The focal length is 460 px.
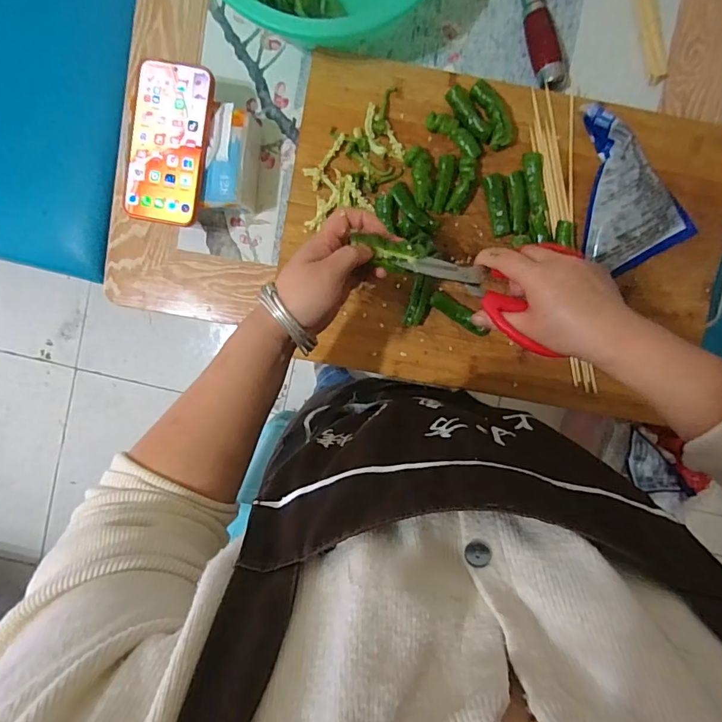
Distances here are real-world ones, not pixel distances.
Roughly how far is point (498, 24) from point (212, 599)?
0.637 meters

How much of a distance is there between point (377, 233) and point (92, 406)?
1.240 meters

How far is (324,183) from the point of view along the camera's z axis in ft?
1.691

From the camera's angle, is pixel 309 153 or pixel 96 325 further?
pixel 96 325

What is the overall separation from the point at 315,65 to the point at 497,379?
1.340 feet

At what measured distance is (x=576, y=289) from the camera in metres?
0.333

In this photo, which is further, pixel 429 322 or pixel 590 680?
pixel 429 322

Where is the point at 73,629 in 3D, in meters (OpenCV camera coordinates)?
(-0.124, 0.116, 0.200)

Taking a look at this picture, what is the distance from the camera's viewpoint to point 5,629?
0.231 metres

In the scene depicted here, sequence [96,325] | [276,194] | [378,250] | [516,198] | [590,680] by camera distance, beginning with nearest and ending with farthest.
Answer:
[590,680] → [378,250] → [516,198] → [276,194] → [96,325]

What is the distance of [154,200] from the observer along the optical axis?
19.57 inches

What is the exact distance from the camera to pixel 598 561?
19.0 centimetres

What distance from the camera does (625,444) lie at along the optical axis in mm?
988

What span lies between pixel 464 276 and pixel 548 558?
0.817ft

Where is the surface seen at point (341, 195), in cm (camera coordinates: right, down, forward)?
(-2.0, -18.3, 51.1)

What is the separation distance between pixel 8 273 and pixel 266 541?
56.05 inches

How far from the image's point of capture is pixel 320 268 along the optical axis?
0.344 m

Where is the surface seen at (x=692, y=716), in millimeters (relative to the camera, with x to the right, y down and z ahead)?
(106, 113, 142)

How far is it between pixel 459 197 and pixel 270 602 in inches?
17.36

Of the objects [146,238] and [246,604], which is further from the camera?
[146,238]

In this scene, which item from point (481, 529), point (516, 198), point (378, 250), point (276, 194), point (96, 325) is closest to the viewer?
point (481, 529)

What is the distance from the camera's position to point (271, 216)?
1.824 feet

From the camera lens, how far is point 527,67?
0.532 metres
